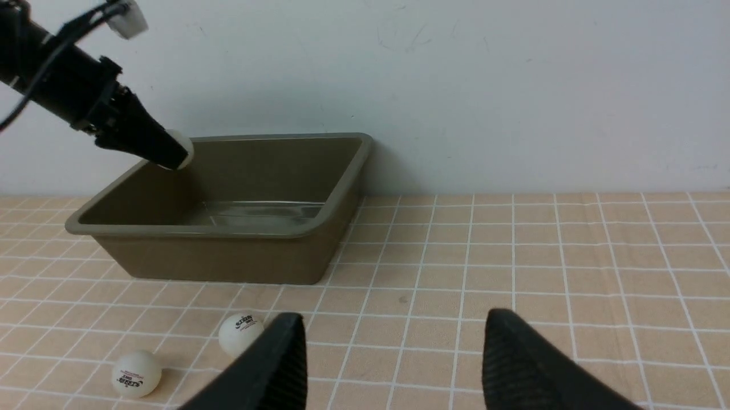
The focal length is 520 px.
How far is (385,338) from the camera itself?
18.70 inches

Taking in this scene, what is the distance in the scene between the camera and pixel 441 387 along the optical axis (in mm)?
420

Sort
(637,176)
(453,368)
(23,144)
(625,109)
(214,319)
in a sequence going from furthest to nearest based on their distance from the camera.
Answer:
(23,144)
(637,176)
(625,109)
(214,319)
(453,368)

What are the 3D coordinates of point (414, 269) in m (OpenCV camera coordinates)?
(0.042, 0.060, 0.555)

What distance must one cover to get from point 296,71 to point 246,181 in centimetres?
17.3

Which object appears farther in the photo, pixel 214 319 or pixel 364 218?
pixel 364 218

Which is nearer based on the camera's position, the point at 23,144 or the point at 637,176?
the point at 637,176

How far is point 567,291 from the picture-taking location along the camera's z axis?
494mm

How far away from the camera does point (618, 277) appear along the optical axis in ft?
1.641

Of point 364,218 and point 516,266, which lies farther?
point 364,218

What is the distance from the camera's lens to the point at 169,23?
64.1cm

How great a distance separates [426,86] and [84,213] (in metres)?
0.417

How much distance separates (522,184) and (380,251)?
0.680 feet

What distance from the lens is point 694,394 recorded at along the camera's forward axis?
15.04 inches

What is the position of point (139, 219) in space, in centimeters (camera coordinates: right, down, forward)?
(-29.8, 0.7, 65.4)

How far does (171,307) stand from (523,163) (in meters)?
0.441

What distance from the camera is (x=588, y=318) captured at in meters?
0.461

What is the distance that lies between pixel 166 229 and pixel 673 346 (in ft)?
1.548

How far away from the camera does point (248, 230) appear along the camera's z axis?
19.67 inches

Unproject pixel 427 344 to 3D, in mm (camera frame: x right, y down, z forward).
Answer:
(46, 117, 462)

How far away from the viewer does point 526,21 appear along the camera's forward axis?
545 mm

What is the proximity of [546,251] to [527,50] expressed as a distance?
0.218 metres

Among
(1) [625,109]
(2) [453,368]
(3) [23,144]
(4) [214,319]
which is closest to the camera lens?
(2) [453,368]
